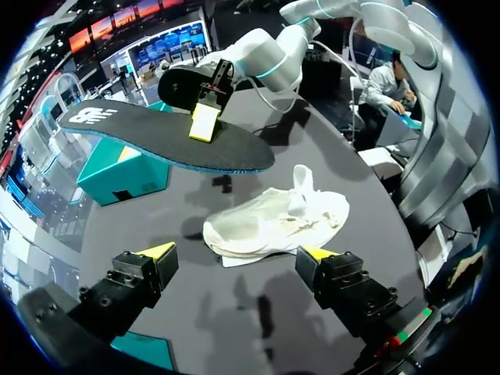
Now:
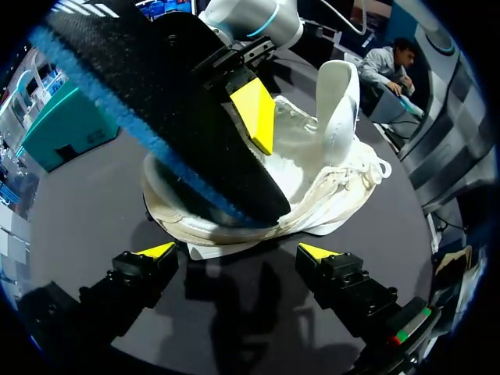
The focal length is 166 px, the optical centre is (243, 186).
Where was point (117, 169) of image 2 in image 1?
[172, 212]
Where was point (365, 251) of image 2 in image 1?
hidden
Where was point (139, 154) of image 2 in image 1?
[187, 203]
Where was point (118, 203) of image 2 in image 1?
[175, 235]
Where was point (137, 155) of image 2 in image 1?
[186, 204]
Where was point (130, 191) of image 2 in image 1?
[184, 227]
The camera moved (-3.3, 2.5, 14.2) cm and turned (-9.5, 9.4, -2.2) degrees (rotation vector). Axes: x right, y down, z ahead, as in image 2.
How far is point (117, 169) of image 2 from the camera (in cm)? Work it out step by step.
Same point in image 1: (172, 212)
Lens distortion: too large to triangulate
Depth by eye: about 21.6 cm
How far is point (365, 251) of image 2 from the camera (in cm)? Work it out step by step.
Same point in image 1: hidden, so can't triangulate
Depth by eye: about 17.3 cm
